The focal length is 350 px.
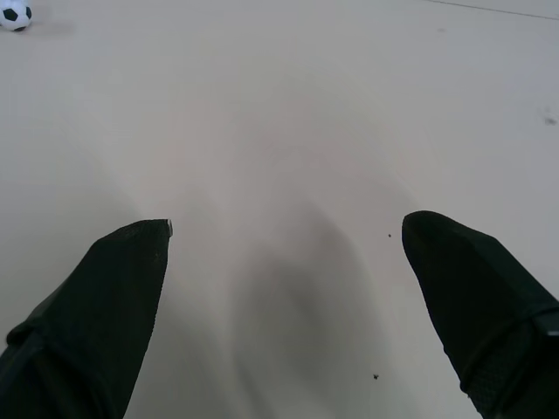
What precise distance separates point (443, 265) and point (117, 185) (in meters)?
0.12

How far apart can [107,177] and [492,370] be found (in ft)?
0.46

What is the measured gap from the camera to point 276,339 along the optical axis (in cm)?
10.8

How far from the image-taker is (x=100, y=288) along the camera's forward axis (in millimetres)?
62

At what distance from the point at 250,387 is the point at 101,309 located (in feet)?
0.19

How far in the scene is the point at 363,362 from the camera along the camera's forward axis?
0.10 meters

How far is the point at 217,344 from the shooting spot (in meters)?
0.10

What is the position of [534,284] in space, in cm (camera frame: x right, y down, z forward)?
(4.7, 1.4, 6.1)

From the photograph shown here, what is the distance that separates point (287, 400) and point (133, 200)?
90 mm

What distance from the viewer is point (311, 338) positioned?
0.356 feet

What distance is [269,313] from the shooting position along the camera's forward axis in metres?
0.11

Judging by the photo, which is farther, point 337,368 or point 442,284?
point 337,368

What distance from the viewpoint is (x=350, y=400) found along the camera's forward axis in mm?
98

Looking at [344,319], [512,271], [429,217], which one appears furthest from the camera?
[344,319]

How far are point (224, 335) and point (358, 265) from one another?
0.05 metres

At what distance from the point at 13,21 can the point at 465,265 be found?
0.23m

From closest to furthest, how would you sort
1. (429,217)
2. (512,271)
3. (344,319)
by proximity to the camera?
(512,271) → (429,217) → (344,319)

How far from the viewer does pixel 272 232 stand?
0.13 metres

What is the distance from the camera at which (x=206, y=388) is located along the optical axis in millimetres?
98

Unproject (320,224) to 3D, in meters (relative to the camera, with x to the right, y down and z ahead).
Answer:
(0.018, 0.006, 0.133)

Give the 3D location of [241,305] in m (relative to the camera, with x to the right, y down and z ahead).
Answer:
(-0.011, 0.032, 0.113)

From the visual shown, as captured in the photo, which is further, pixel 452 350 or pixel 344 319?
pixel 344 319

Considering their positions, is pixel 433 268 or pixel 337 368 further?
pixel 337 368
